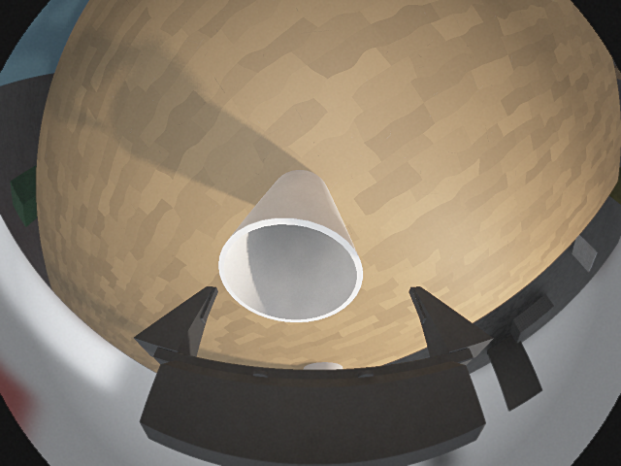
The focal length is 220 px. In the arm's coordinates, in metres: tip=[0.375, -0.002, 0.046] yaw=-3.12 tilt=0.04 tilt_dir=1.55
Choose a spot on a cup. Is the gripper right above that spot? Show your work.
Cup: at (291, 254)
Where the gripper would land: (313, 201)
Offset right in the picture ≈ -0.019 m
Offset up in the picture ≈ -0.026 m
Picture right, in the arm's axes = (cos(yaw), sin(yaw)) = (cos(-3.12), sin(-3.12)) = (-1.000, -0.022)
Picture up, in the arm's axes = (-sin(yaw), cos(yaw)) = (0.022, -1.000)
Move = offset right * picture right + offset up * picture up = -0.019 * (-1.000, -0.022) + (-0.026) * (0.022, -1.000) = (0.018, 0.026) m
New position = tip + move = (0.375, -0.002) + (0.018, 0.026) = (0.393, 0.024) m
Length of the move = sqrt(0.018^2 + 0.026^2) = 0.032 m
Lined up (within 0.02 m)? 0.032 >= 0.02, so no
